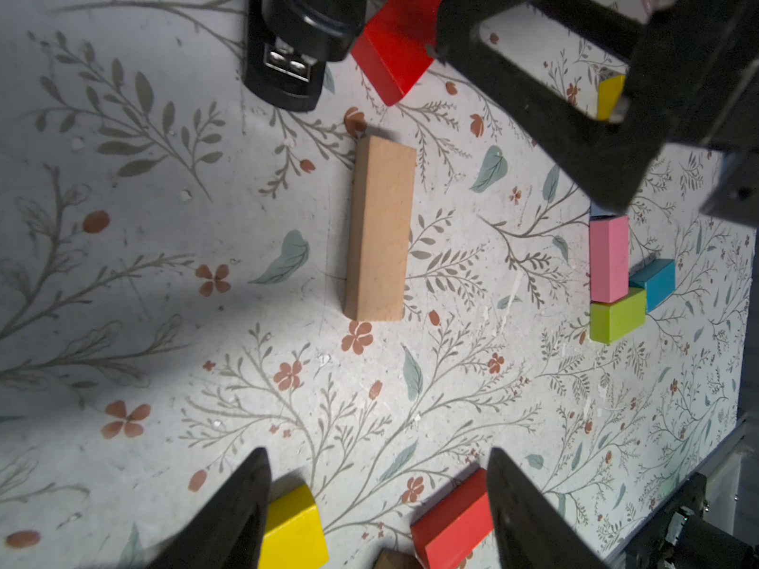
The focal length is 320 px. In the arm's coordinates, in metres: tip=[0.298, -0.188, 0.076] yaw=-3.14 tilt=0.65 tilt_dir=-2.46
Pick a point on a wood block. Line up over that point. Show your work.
Wood block: pixel (385, 160)
Spot straight below the gripper: (311, 392)
Offset right in the picture: about 0.028 m
Offset up in the picture: about 0.096 m
Picture right, in the arm's axes = (cos(yaw), sin(yaw)) = (cos(-3.14), sin(-3.14)) = (-1.000, -0.002)
Picture up, in the arm's axes = (-sin(yaw), cos(yaw)) = (0.002, -1.000)
Move = offset right * picture right + offset up * picture up = 0.028 * (-1.000, -0.002) + 0.096 * (0.002, -1.000) = (-0.028, -0.096) m
Target = tip + move = (0.298, -0.188) + (-0.028, -0.096) = (0.270, -0.284) m
Distance to move = sqrt((-0.028)^2 + (-0.096)^2) = 0.100 m
Already lined up (within 0.02 m)? 0.100 >= 0.02, so no
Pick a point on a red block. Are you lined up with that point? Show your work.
Red block: pixel (448, 532)
Spot straight below the gripper: (311, 392)
Offset right in the picture: about 0.075 m
Offset up in the picture: about -0.088 m
Picture right, in the arm's axes = (cos(yaw), sin(yaw)) = (cos(-3.14), sin(-3.14)) = (-1.000, -0.002)
Picture up, in the arm's axes = (-sin(yaw), cos(yaw)) = (0.002, -1.000)
Move = offset right * picture right + offset up * picture up = 0.075 * (-1.000, -0.002) + (-0.088) * (0.002, -1.000) = (-0.075, 0.088) m
Target = tip + move = (0.298, -0.188) + (-0.075, 0.088) = (0.223, -0.100) m
Distance to move = sqrt((-0.075)^2 + 0.088^2) = 0.116 m
Lined up (within 0.02 m)? 0.116 >= 0.02, so no
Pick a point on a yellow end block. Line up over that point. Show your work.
Yellow end block: pixel (293, 546)
Spot straight below the gripper: (311, 392)
Offset right in the picture: about -0.013 m
Offset up in the picture: about -0.055 m
Picture right, in the arm's axes = (cos(yaw), sin(yaw)) = (cos(-3.14), sin(-3.14)) = (-1.000, -0.002)
Picture up, in the arm's axes = (-sin(yaw), cos(yaw)) = (0.002, -1.000)
Move = offset right * picture right + offset up * picture up = -0.013 * (-1.000, -0.002) + (-0.055) * (0.002, -1.000) = (0.013, 0.055) m
Target = tip + move = (0.298, -0.188) + (0.013, 0.055) = (0.311, -0.133) m
Distance to move = sqrt(0.013^2 + 0.055^2) = 0.057 m
Already lined up (within 0.02 m)? 0.057 >= 0.02, so no
